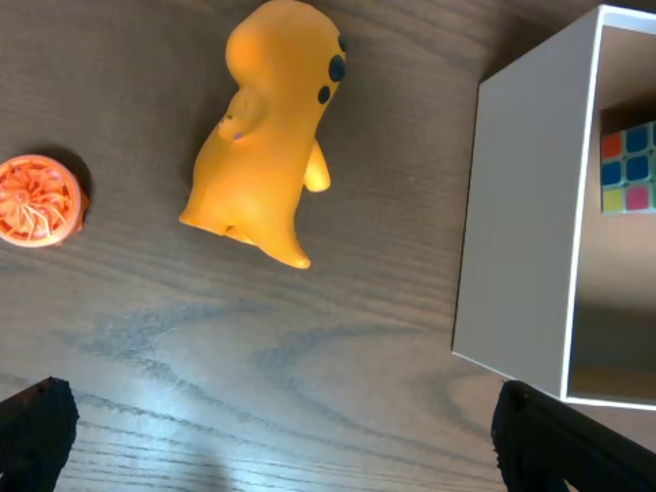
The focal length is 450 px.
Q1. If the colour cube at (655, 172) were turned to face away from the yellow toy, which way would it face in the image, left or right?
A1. Right.

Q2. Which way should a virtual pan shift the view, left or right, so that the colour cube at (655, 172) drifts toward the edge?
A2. Left.

